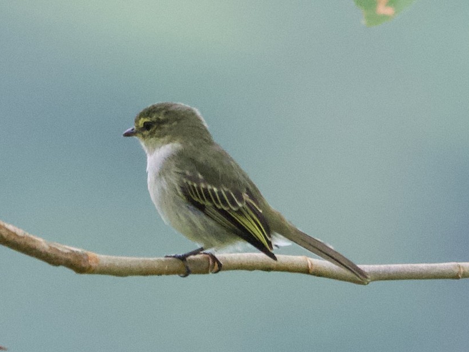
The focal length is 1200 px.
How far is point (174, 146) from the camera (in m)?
0.476
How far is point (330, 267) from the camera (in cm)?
39.8
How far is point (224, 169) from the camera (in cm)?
46.5
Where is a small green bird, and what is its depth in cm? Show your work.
Pixel: (212, 189)
Opposite edges: (135, 125), (367, 283)
Apparent size = √((367 - 135)² + (283 - 125)²) = 281 px
Physical size ≈ 10.8 cm
Depth = focal length × physical size / apparent size = 1200 × 10.8 / 281 = 46.1 cm
